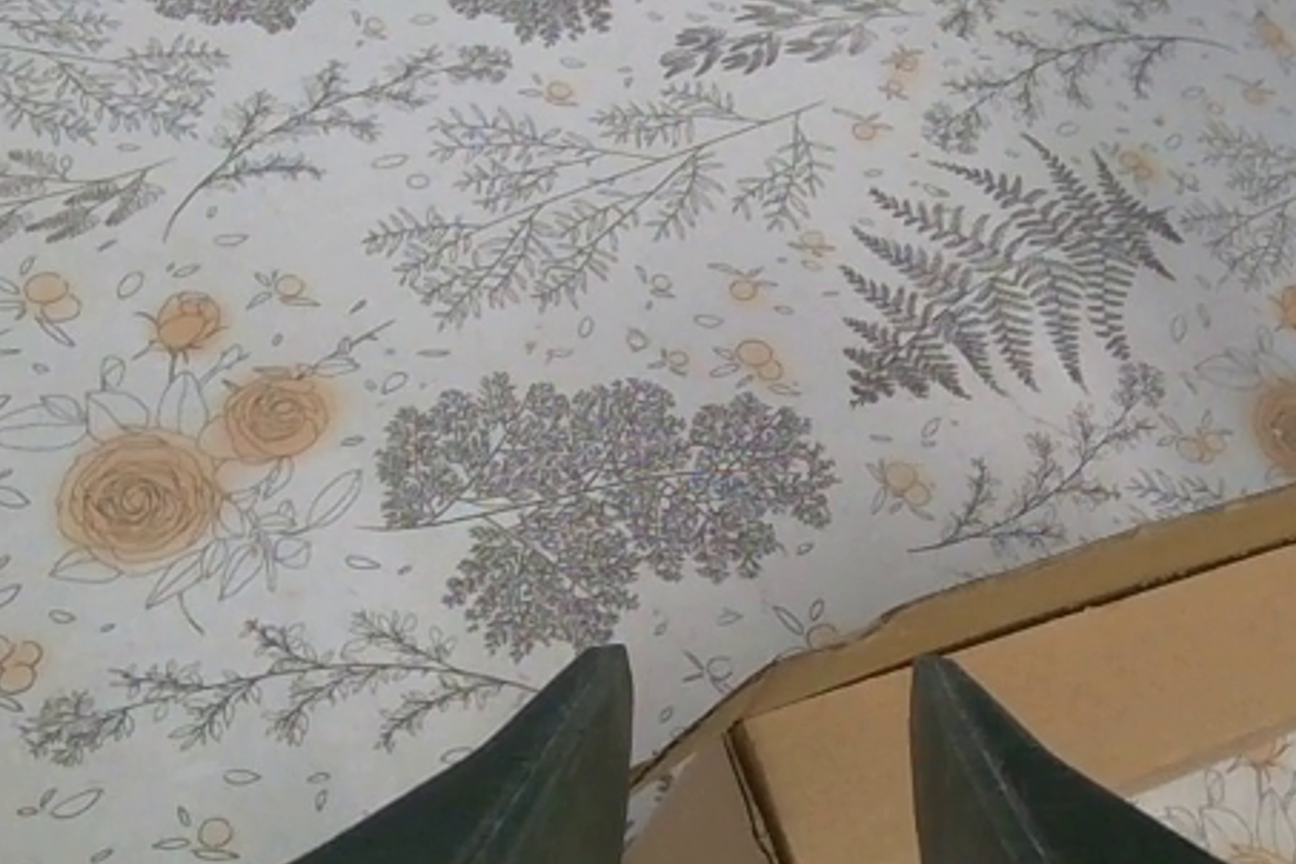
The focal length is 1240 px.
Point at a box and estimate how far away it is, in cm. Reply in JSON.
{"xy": [1240, 619], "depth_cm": 22.6}
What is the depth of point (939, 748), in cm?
12.1
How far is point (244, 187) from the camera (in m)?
0.37
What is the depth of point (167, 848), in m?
0.29
